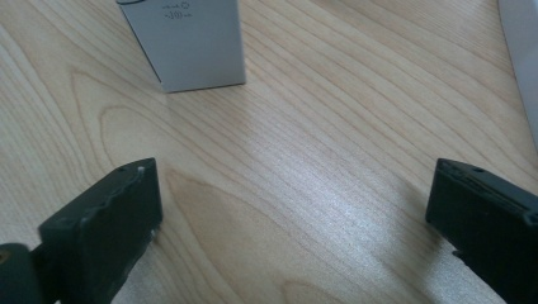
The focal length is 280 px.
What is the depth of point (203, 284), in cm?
8.9
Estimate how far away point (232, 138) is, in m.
0.11
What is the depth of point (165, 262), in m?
0.09
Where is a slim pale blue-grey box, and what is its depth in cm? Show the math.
Location: (187, 31)
Edges: (140, 46), (240, 36)
Size in the image = √((240 − 140)² + (46 − 36)²) = 100 px
Actual size ≈ 3.4 cm
Distance = focal length × actual size ÷ size in the image = 280 × 3.4 ÷ 100 = 9.5 cm
